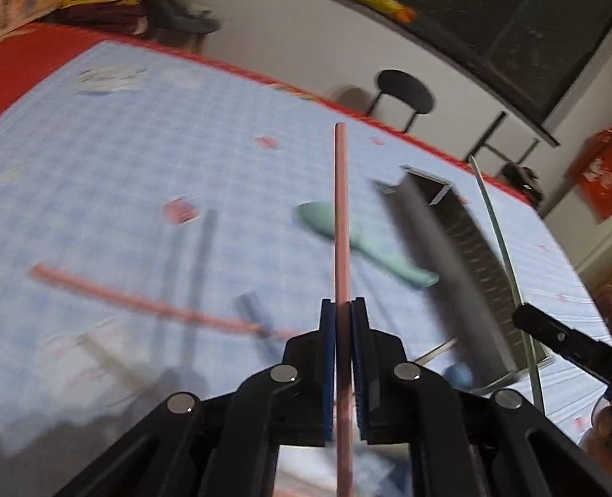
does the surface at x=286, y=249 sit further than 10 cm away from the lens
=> yep
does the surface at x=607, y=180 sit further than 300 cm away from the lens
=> nope
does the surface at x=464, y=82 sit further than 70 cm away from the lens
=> yep
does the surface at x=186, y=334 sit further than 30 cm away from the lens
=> nope
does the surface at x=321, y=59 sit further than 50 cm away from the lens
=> yep
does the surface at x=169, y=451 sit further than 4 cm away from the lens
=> yep
